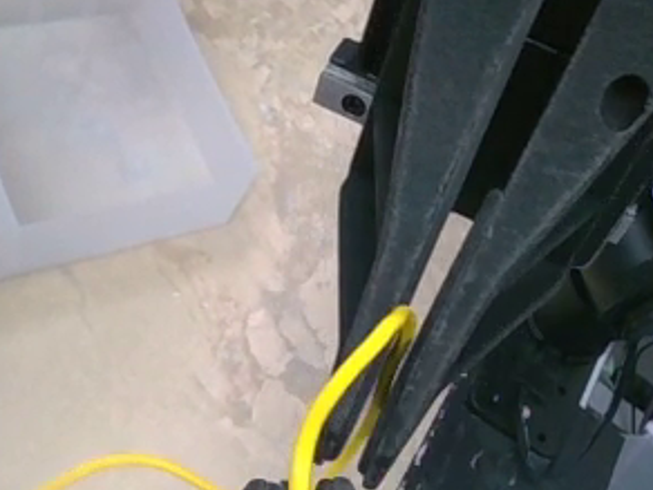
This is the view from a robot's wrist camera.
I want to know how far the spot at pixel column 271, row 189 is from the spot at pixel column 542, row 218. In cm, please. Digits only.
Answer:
48.6
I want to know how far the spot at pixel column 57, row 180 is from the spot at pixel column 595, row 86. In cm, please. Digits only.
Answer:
47.8
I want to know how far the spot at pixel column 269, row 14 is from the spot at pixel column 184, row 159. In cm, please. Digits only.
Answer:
15.1
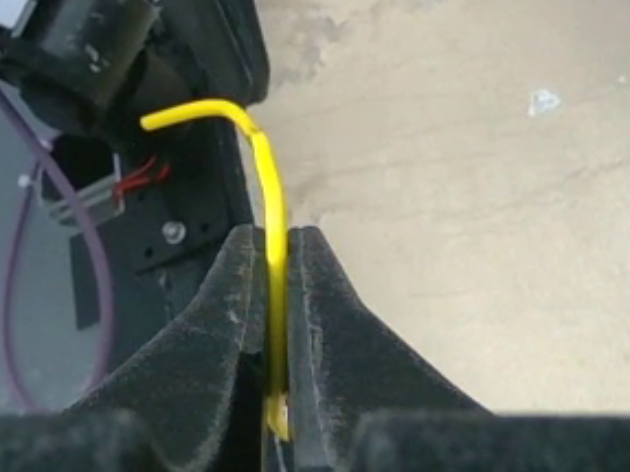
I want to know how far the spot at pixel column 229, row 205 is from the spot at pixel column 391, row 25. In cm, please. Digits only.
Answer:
14.6
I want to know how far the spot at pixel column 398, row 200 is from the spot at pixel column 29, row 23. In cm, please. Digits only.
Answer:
21.8
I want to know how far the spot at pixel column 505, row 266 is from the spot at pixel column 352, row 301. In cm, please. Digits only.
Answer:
38.8
